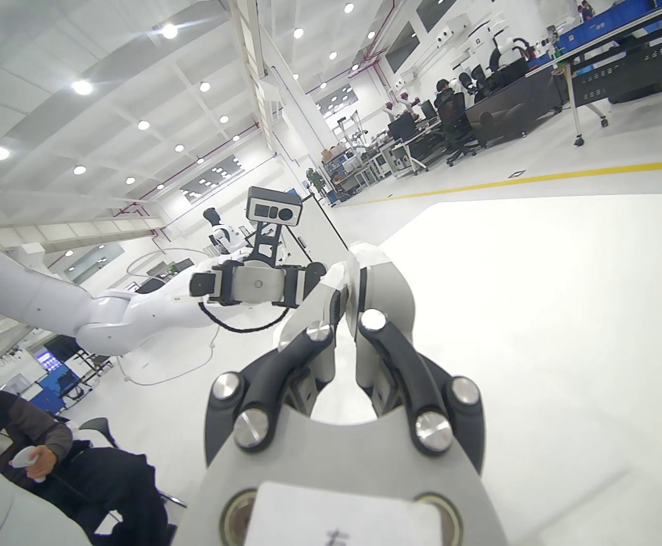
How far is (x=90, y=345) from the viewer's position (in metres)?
0.431

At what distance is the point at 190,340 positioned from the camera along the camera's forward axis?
3.904 metres

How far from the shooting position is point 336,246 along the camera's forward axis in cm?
242.0

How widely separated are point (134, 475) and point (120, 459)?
8.1 cm

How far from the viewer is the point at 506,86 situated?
327.5 centimetres

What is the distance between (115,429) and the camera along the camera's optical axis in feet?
8.167

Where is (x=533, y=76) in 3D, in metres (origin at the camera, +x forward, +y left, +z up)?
(2.948, -2.377, 2.231)

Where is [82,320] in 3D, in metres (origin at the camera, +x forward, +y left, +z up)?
(0.429, 0.486, -0.118)

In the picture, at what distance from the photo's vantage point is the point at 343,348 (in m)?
0.439

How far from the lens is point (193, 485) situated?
1.384m

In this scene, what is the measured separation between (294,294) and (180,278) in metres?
0.269

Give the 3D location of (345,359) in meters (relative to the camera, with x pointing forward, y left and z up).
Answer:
(0.408, -0.011, -0.166)

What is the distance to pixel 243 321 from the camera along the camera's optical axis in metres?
3.382

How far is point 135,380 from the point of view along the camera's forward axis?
141.53 inches
